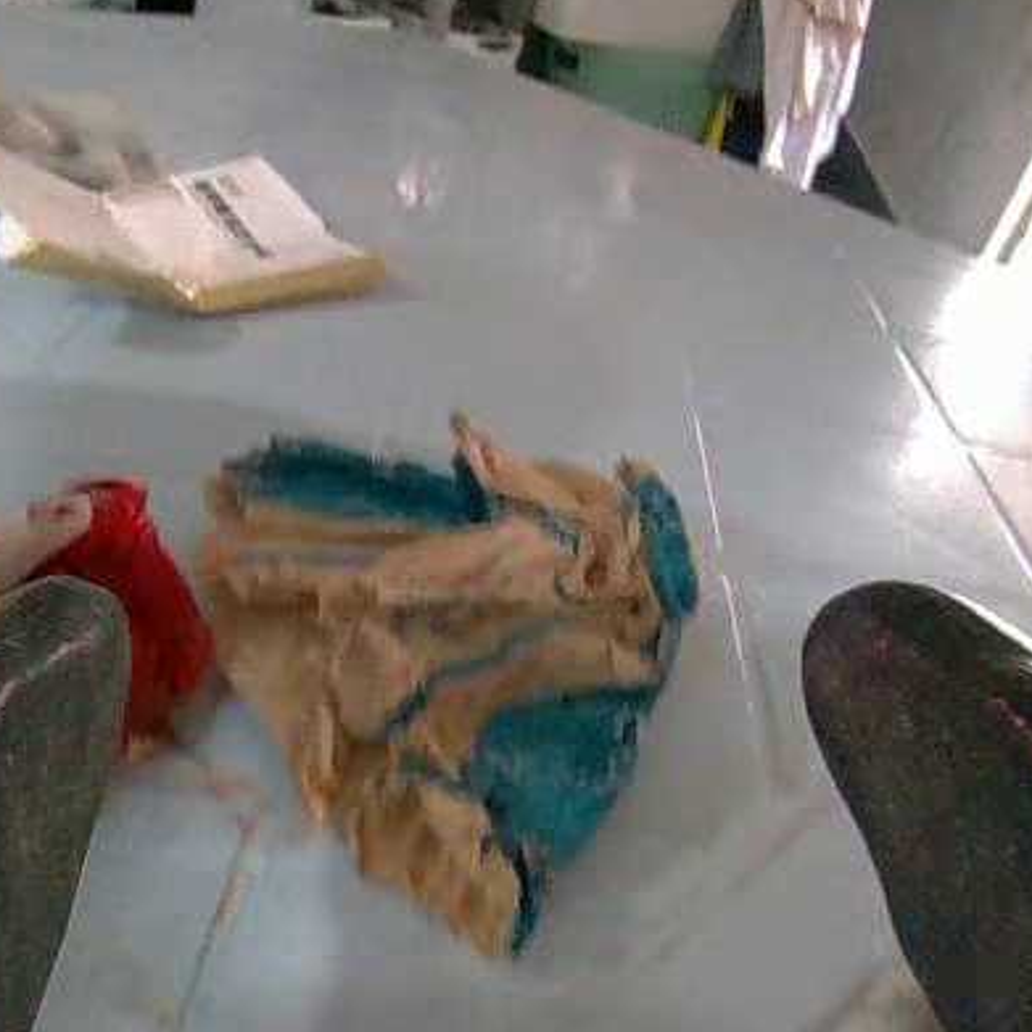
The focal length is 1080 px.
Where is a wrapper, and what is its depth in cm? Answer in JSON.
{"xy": [439, 629], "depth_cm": 20.7}
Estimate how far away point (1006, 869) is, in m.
0.074
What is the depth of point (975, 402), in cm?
46.7
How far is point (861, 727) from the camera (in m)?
0.096
